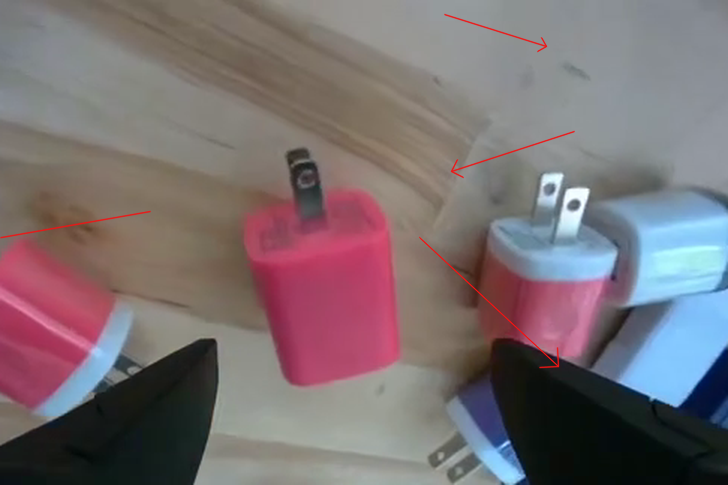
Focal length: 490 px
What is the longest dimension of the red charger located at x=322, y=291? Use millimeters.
60 mm
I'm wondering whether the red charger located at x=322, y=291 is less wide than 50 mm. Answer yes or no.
Yes
